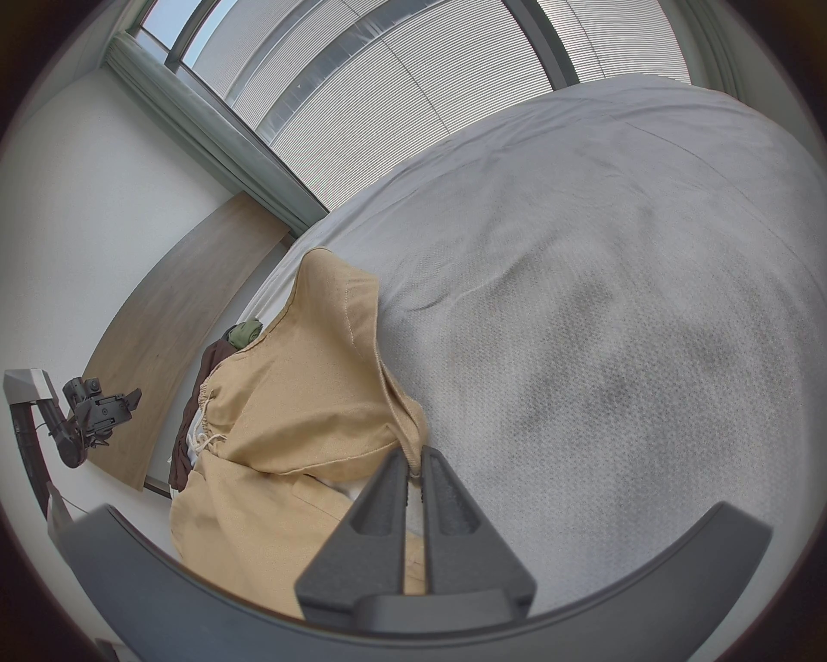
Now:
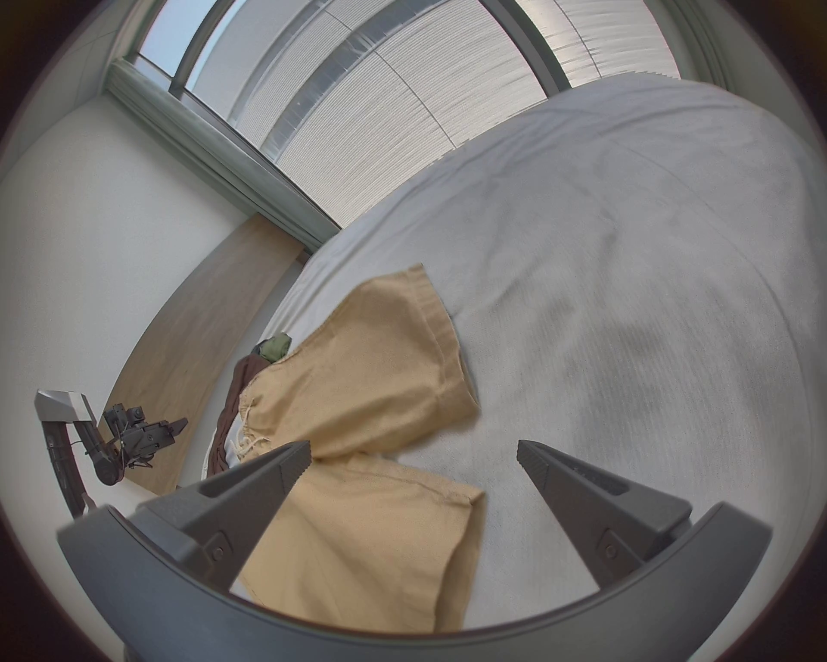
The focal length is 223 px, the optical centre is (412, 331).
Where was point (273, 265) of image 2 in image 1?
[255, 247]
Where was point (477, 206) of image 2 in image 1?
[474, 180]
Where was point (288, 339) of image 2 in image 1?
[259, 325]
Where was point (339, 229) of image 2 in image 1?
[327, 213]
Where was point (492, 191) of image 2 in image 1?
[492, 165]
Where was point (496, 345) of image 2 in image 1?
[496, 344]
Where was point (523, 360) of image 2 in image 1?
[538, 370]
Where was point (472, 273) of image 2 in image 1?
[465, 249]
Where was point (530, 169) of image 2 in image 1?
[536, 145]
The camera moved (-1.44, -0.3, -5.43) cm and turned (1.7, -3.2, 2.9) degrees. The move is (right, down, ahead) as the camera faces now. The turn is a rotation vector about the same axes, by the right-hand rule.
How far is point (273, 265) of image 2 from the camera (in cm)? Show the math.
Same point in image 1: (255, 247)
Lens distortion: too large to triangulate
Estimated depth ≈ 112.2 cm
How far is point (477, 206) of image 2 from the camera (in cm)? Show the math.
Same point in image 1: (474, 180)
Lens distortion: too large to triangulate
Estimated depth ≈ 31.1 cm
